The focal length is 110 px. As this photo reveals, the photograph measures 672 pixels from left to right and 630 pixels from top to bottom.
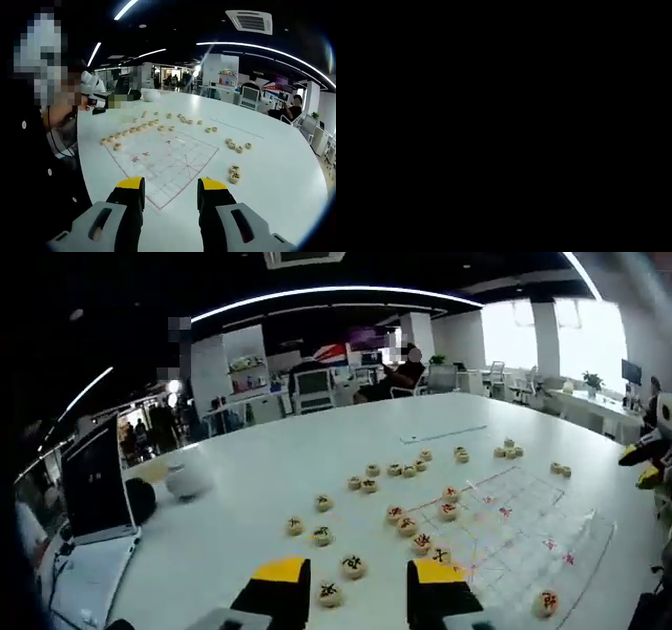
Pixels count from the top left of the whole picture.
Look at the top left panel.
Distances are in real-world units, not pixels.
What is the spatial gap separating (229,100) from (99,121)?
3.17 metres

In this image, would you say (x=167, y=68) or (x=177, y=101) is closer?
(x=177, y=101)

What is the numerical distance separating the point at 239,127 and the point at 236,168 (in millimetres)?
307

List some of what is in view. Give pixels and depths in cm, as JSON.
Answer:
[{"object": "chessboard", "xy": [162, 155], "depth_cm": 28.5}]

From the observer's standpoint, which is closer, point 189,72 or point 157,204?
point 157,204

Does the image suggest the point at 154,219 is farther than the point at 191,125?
No

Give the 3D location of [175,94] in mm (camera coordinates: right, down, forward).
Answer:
(41, -351, 1191)

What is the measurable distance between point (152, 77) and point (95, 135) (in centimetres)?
574.4

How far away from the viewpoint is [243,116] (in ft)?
2.04

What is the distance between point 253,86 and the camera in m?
1.91

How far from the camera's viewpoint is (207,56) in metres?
4.38

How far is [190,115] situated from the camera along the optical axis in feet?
1.91

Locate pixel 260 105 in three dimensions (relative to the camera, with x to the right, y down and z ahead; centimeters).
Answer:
(218.3, -52.4, 204.2)

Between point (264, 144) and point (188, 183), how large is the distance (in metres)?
0.35

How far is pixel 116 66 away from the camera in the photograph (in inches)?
195.23

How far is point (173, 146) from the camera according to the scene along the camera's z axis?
1.054 feet

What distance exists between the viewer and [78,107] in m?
0.29

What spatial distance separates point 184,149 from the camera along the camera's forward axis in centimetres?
30.9
